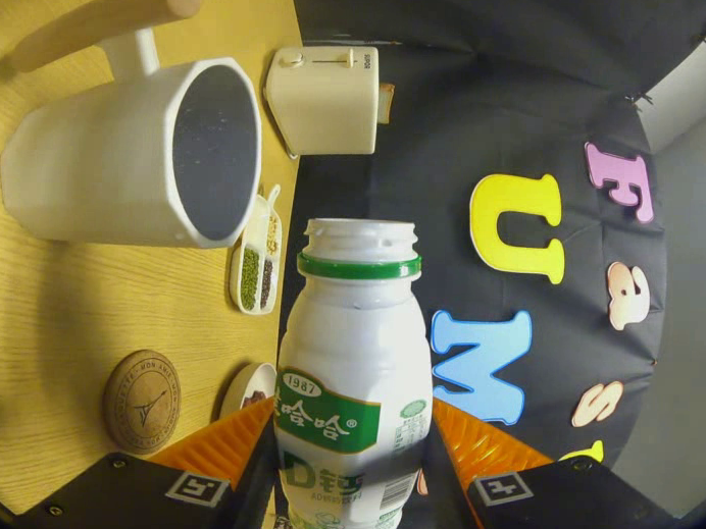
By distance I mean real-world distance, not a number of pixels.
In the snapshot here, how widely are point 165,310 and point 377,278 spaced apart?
196mm

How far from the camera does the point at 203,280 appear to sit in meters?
0.283

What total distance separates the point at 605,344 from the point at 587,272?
24.6cm

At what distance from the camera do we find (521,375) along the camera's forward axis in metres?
0.711

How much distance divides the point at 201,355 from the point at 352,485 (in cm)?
23.0

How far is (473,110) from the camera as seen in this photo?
769 mm

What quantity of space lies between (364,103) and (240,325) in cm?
36.0

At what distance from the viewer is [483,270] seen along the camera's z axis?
73.3 centimetres

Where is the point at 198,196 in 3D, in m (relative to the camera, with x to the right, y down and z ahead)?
(-0.062, -0.032, 0.122)

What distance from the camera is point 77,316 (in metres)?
0.127

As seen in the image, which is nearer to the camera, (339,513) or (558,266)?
(339,513)

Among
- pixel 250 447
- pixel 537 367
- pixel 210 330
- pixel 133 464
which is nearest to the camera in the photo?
pixel 133 464

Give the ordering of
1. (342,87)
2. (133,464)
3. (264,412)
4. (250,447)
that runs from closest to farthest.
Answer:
(133,464) → (250,447) → (264,412) → (342,87)

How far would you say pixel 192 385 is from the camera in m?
0.250

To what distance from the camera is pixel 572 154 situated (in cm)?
76.6

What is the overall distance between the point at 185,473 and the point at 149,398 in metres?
0.144

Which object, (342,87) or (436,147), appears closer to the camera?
(342,87)

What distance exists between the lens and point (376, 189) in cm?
74.7

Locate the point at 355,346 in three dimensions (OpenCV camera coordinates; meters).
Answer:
(0.001, 0.026, 0.092)

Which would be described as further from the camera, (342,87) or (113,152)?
(342,87)

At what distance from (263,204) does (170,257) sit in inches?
7.18

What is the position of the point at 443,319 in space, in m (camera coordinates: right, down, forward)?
(0.202, 0.141, 0.722)

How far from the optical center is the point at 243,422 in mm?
113
